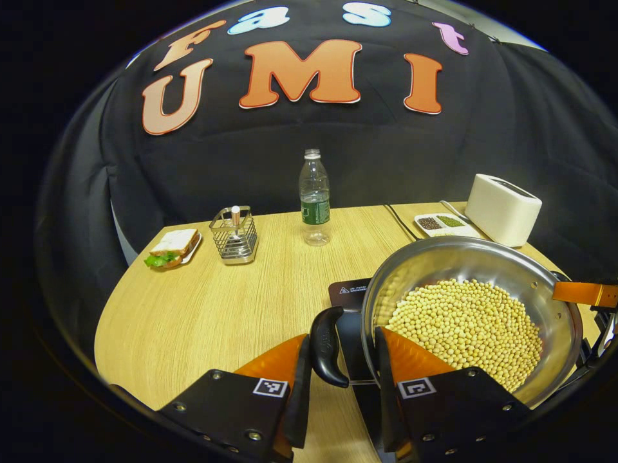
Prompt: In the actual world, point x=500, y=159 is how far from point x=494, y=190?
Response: approx. 50.4 cm

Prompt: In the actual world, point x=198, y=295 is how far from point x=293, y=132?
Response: approx. 55.5 cm

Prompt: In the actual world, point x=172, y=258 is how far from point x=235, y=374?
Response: approx. 43.0 cm

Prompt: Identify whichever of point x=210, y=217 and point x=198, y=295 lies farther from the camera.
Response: point x=210, y=217

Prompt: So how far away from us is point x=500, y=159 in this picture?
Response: approx. 56.2 cm

